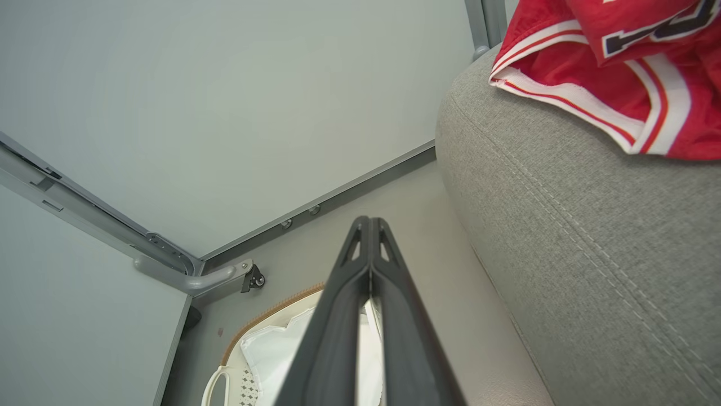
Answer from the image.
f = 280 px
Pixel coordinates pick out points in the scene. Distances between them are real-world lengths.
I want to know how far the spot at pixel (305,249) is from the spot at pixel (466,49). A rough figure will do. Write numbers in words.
Sixty-two centimetres.
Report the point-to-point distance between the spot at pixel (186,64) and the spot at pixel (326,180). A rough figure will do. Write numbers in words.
Thirty-nine centimetres.
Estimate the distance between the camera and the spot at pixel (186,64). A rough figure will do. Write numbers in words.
Fifty-one centimetres.
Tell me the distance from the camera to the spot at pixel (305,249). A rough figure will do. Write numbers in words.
Seventy-seven centimetres.
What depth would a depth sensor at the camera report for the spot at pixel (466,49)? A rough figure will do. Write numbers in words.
Fifty-seven centimetres.
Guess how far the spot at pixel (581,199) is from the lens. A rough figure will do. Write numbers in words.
Eighteen centimetres.
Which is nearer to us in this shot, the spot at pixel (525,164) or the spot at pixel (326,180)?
The spot at pixel (525,164).
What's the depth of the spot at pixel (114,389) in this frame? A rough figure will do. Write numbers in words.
Fifty-one centimetres.
